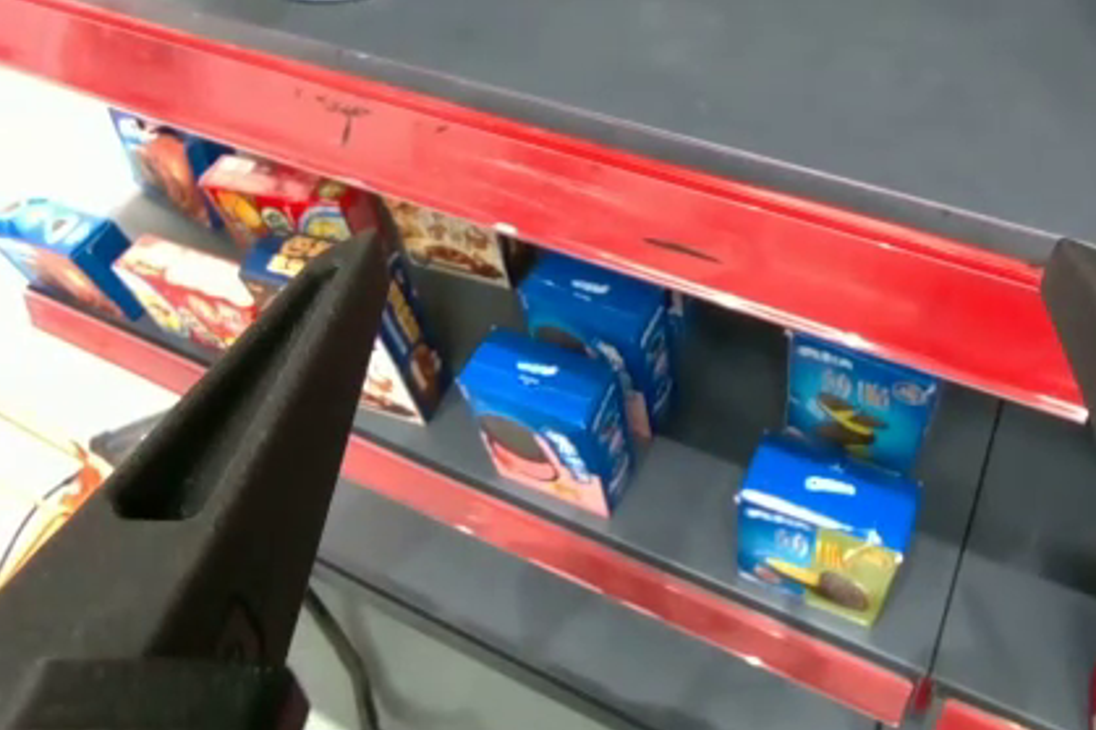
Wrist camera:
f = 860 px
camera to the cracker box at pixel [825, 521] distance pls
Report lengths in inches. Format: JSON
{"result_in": 18.7}

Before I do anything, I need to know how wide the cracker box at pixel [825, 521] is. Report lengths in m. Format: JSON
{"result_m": 0.094}

